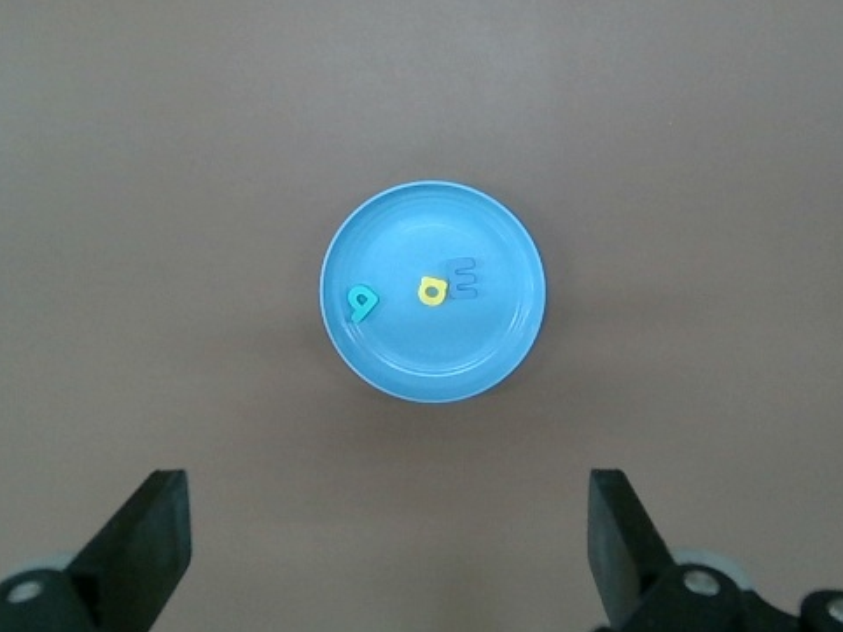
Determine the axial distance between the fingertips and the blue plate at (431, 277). 445 mm or so.
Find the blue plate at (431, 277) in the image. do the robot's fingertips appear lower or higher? The robot's fingertips are lower in the image.
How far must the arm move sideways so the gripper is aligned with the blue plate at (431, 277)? 7 mm to the right to line up with the blue plate at (431, 277).
